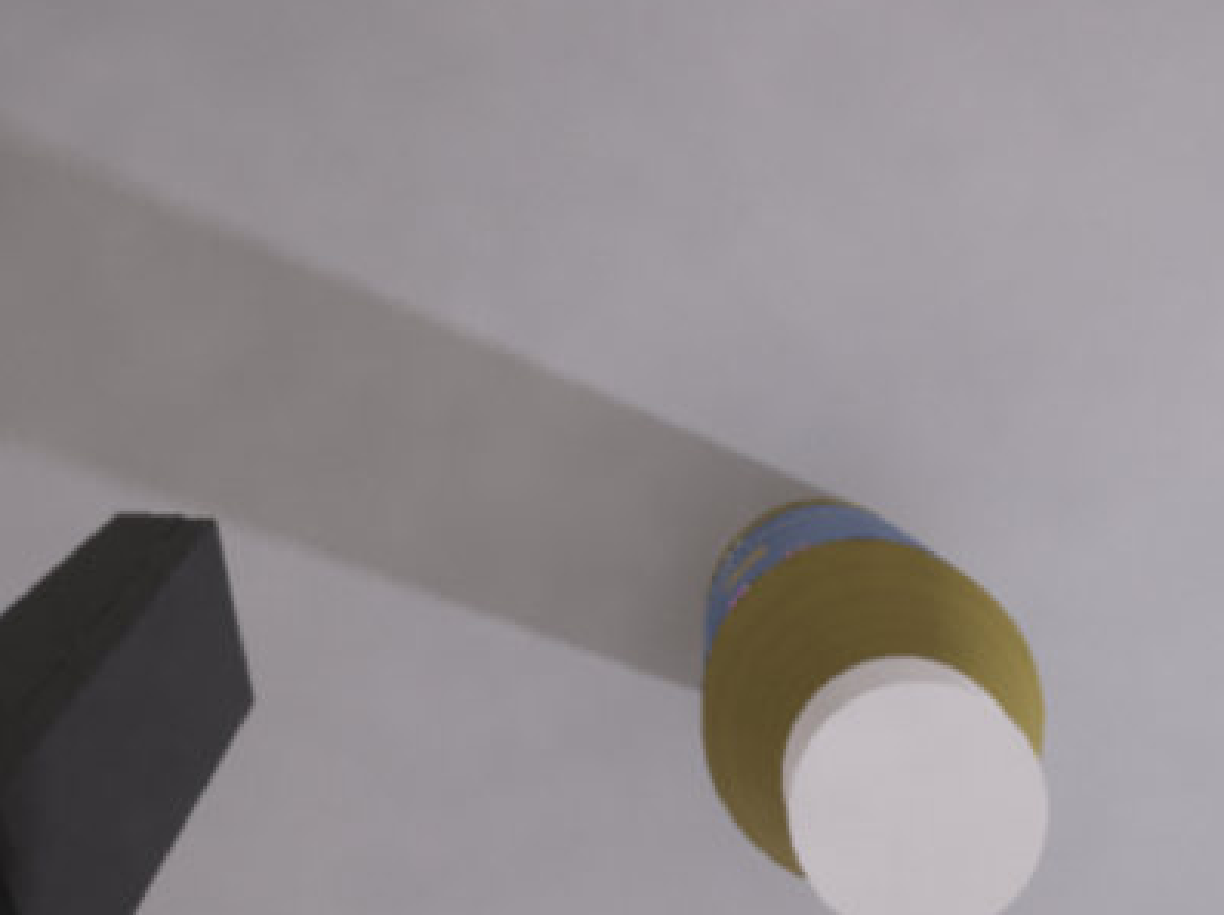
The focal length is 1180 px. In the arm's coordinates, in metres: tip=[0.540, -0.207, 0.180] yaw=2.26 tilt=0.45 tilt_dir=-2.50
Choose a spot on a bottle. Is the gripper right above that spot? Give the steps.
Bottle: pixel (883, 722)
Going straight down, the gripper lands at: (767, 475)
Error right in the picture: about 0.008 m
Error up in the picture: about -0.021 m
Picture right, in the arm's axes = (cos(yaw), sin(yaw)) = (cos(2.26), sin(2.26)) = (-0.636, 0.772)
Picture up, in the arm's axes = (-sin(yaw), cos(yaw)) = (-0.772, -0.636)
Move = error right * picture right + error up * picture up = 0.008 * (-0.636, 0.772) + (-0.021) * (-0.772, -0.636) = (0.011, 0.020) m
Target = tip + move = (0.540, -0.207) + (0.011, 0.020) = (0.551, -0.187) m
Distance to move = sqrt(0.011^2 + 0.020^2) = 0.023 m
Lined up (within 0.02 m)? 0.023 >= 0.02, so no
